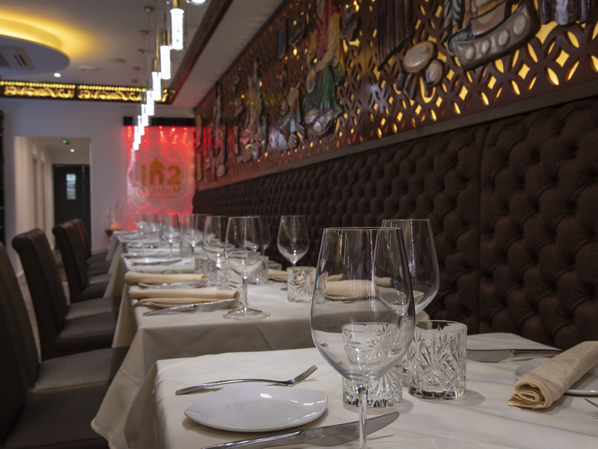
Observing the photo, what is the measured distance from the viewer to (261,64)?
5.19 m

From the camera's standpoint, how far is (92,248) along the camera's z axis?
10410mm

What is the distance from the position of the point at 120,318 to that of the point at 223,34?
461 centimetres

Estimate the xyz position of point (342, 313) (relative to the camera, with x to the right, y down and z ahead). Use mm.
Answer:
(44, 90, 498)

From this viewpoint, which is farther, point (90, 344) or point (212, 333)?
point (90, 344)

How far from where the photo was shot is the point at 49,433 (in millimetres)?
1282

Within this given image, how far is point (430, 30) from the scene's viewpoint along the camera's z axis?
7.19 ft

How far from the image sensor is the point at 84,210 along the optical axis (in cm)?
1763

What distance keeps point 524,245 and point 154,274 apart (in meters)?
1.36

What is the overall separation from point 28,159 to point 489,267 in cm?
1106

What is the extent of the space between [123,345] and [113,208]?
29.1 feet

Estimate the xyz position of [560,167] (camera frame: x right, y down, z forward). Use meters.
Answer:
(0.76, -0.17, 1.42)

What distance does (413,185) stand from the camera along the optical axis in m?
2.14

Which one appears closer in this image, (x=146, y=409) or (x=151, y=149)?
(x=146, y=409)

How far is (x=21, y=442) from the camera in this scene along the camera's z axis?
4.04 feet

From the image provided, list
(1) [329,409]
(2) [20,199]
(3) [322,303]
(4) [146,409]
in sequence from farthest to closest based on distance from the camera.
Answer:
(2) [20,199] → (4) [146,409] → (1) [329,409] → (3) [322,303]

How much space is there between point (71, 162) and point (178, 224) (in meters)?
15.6

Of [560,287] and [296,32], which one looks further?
[296,32]

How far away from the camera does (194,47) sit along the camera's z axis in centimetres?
618

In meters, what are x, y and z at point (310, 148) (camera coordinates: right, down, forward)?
(0.09, -0.58, 3.75)

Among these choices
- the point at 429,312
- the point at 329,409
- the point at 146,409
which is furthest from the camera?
the point at 429,312

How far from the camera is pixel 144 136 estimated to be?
10.1 m

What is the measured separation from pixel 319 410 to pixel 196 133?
9818 mm
